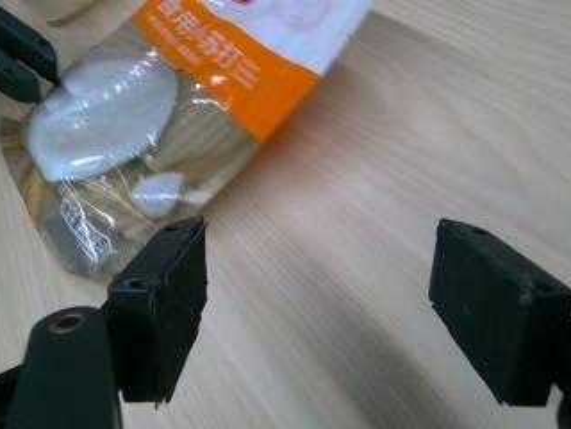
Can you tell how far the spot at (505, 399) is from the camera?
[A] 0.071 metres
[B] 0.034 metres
[A]
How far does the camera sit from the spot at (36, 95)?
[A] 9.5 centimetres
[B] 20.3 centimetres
[B]
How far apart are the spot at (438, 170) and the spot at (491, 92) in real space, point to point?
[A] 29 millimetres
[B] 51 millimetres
[B]
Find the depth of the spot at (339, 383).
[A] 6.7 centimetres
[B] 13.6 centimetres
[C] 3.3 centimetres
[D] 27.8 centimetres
[B]
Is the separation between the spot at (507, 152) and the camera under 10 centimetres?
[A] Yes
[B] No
[B]
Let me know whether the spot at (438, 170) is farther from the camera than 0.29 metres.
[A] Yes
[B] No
[B]
